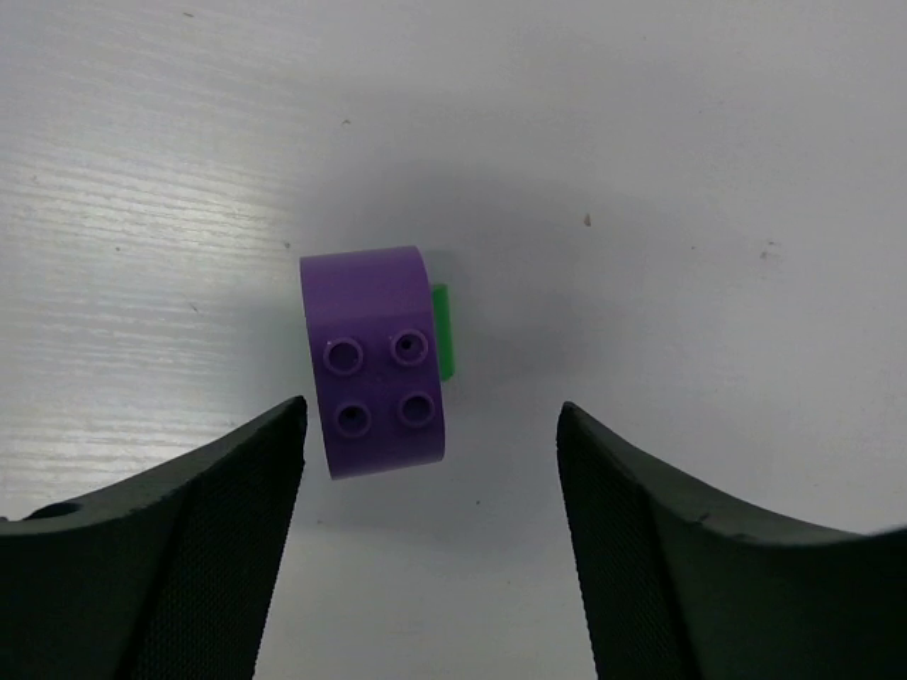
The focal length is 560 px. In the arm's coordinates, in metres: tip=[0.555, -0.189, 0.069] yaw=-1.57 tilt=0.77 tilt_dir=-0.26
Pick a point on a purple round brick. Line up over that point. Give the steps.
Purple round brick: pixel (370, 318)
Spot straight below the gripper: (429, 409)
Error right in the picture ~ -0.016 m
Error up in the picture ~ 0.025 m
Picture right, in the arm's axes = (cos(yaw), sin(yaw)) = (cos(-1.57), sin(-1.57)) = (0.001, -1.000)
Picture up, in the arm's axes = (-sin(yaw), cos(yaw)) = (1.000, 0.001)
Move = error right * picture right + error up * picture up = -0.016 * (0.001, -1.000) + 0.025 * (1.000, 0.001) = (0.025, 0.016) m
Target = tip + move = (0.555, -0.189) + (0.025, 0.016) = (0.580, -0.173) m
Distance to move = sqrt(0.025**2 + 0.016**2) = 0.030 m
Lined up already (within 0.02 m)? 0.030 >= 0.02, so no
